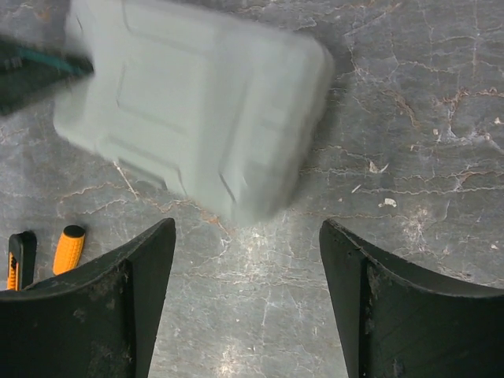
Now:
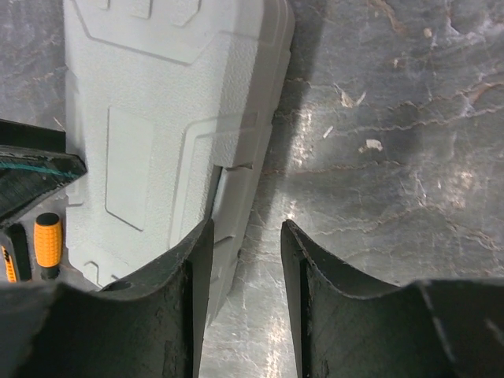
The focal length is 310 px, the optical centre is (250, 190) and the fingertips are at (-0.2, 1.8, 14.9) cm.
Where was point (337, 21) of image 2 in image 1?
[372, 112]
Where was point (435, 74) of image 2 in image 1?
[438, 160]
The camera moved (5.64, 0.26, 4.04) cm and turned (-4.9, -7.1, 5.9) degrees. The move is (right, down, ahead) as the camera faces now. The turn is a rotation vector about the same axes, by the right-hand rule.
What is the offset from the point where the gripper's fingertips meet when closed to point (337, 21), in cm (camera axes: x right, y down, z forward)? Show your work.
Match in image 1: (372, 112)
Lens distortion: small
With the camera's turn undone = (372, 112) rotated by (4.9, 7.1, -5.9) degrees = (412, 62)
Disparity in x = 412 - 337 = 75 px
Pixels from centre = 412 - 250 = 162 px
Depth = (focal length * move right - pixels from centre * move ahead) / disparity = (310 * 5.64 - 162 * 4.04) / 75 = (1748.4 - 654.48) / 75 = 1093.92 / 75 = 14.6 cm
Right of the camera = (x - centre x) * depth / focal length = (337 - 250) * 14.6 / 310 = 4.1 cm
Down from the camera = (y - centre y) * depth / focal length = (21 - 190) * 14.6 / 310 = -8.0 cm
From the fingertips = (right, down, depth) - fingertips = (4.1, -8.0, 14.6) - (-0.2, 1.8, 14.9) = (4.3, -9.8, -0.3) cm
Would the fingertips close on that exact spot? no
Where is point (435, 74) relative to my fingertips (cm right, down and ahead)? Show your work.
Match in image 1: (438, 160)
Lens distortion: small
With the camera's turn undone = (438, 160) rotated by (4.9, 7.1, -5.9) degrees = (493, 106)
Disparity in x = 493 - 435 = 58 px
Pixels from centre = 493 - 250 = 243 px
Depth = (focal length * move right - pixels from centre * move ahead) / disparity = (310 * 5.64 - 243 * 4.04) / 58 = (1748.4 - 981.72) / 58 = 766.68 / 58 = 13.2 cm
Right of the camera = (x - centre x) * depth / focal length = (435 - 250) * 13.2 / 310 = 7.9 cm
Down from the camera = (y - centre y) * depth / focal length = (74 - 190) * 13.2 / 310 = -4.9 cm
From the fingertips = (right, down, depth) - fingertips = (7.9, -4.9, 13.2) - (-0.2, 1.8, 14.9) = (8.1, -6.7, -1.7) cm
Would the fingertips close on that exact spot? no
